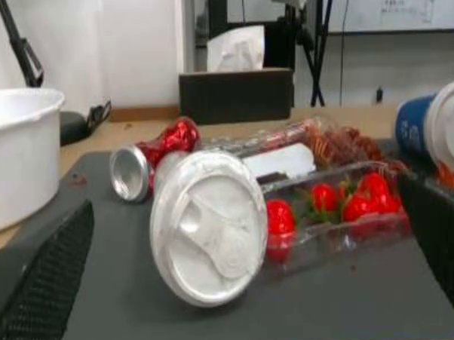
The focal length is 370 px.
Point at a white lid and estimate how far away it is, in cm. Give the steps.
Pixel: (209, 224)
Edges: (150, 228), (266, 228)
Apparent size = 266 - 150 = 116 px
Real size ≈ 8.5 cm
Distance = focal length × real size / apparent size = 370 × 8.5 / 116 = 27.1 cm
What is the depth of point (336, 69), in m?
2.945
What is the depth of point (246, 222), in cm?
26.9
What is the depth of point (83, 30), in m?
0.815
